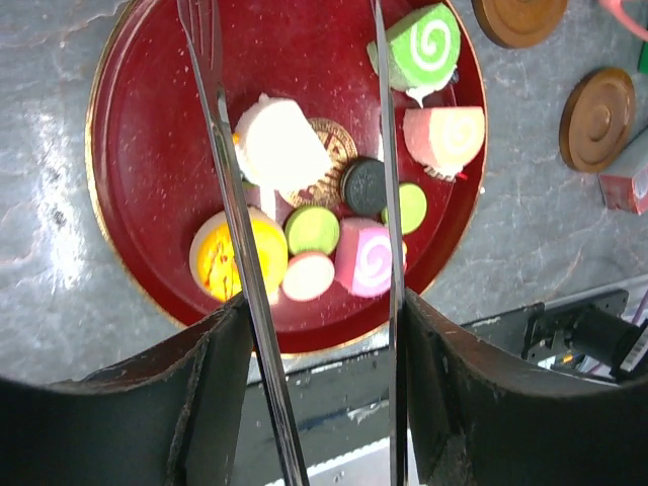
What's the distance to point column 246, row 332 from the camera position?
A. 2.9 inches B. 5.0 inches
B.
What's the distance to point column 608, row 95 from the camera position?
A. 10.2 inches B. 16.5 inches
B.
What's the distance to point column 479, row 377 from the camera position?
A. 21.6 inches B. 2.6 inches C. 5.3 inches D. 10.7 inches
B.
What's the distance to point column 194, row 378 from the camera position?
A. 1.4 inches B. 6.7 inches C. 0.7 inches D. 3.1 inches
D.
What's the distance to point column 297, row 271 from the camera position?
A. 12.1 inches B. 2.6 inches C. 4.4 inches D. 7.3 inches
A.
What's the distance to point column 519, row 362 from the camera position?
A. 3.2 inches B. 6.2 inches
A.
